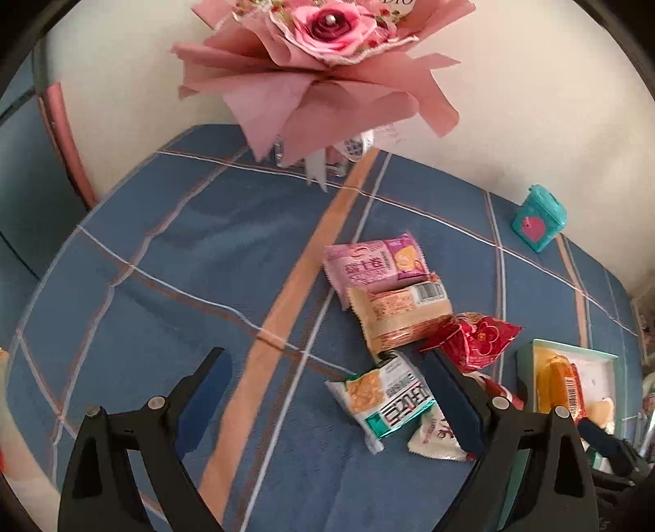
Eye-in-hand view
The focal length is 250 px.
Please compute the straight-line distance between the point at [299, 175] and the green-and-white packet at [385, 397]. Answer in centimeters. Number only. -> 30.6
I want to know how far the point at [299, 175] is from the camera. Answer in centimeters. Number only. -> 34.1
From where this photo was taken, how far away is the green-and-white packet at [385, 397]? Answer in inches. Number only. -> 6.6
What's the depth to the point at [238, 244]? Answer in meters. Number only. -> 0.263
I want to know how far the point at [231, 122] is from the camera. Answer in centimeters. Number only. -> 44.3
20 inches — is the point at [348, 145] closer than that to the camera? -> Yes
